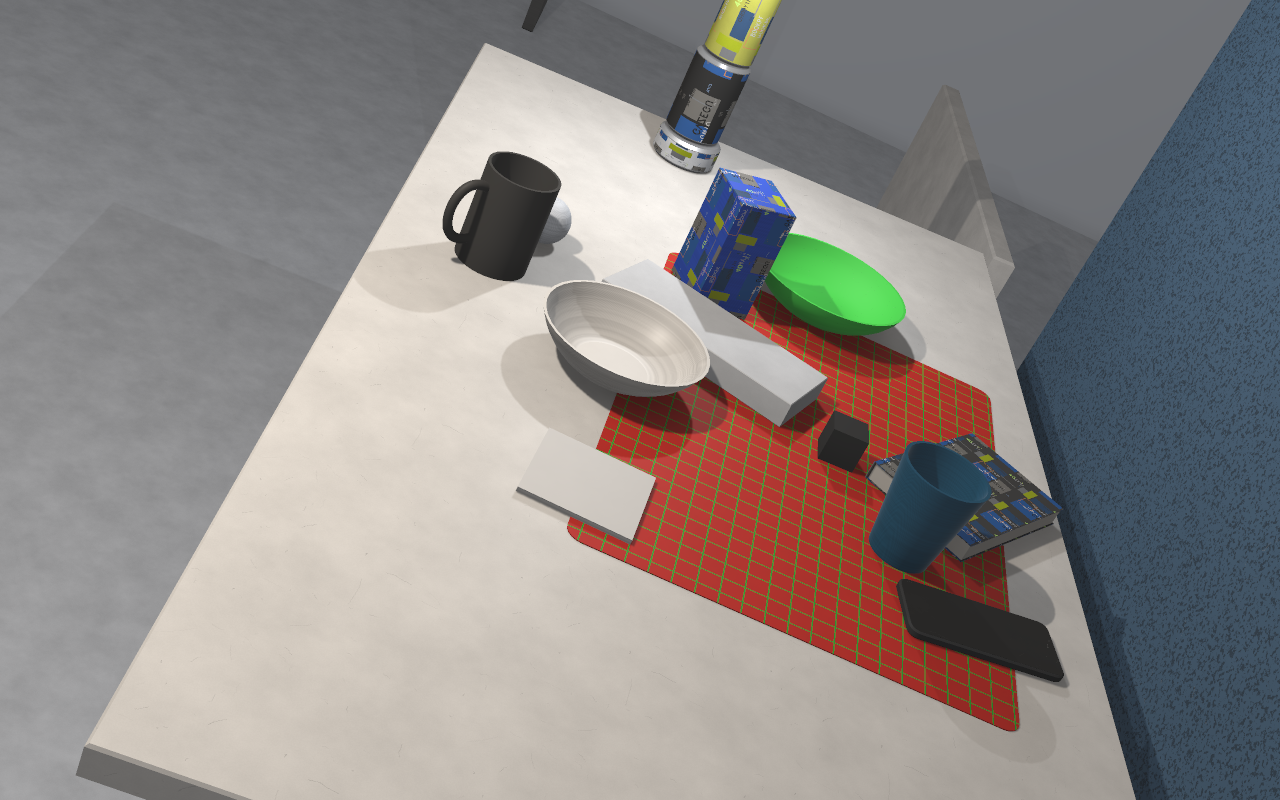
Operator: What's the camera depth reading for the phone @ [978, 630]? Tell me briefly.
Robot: The depth at the phone @ [978, 630] is 1.31 meters.
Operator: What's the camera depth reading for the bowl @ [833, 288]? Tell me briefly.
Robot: The depth at the bowl @ [833, 288] is 1.79 meters.
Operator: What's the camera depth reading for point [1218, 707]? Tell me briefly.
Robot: The depth at point [1218, 707] is 1.41 meters.
